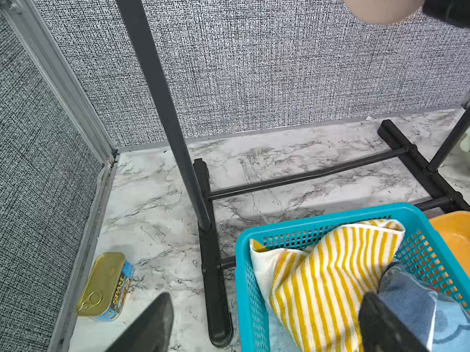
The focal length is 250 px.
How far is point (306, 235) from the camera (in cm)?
44.4
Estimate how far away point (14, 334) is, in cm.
39.9
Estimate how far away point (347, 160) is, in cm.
66.5
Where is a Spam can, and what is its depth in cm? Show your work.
Pixel: (106, 287)
Endpoints: (88, 279), (126, 294)
Size in the image = √((126 - 88)² + (294 - 279)²) = 41 px
Physical size ≈ 6.7 cm
Distance = focal length × physical size / size in the image = 250 × 6.7 / 41 = 40.9 cm
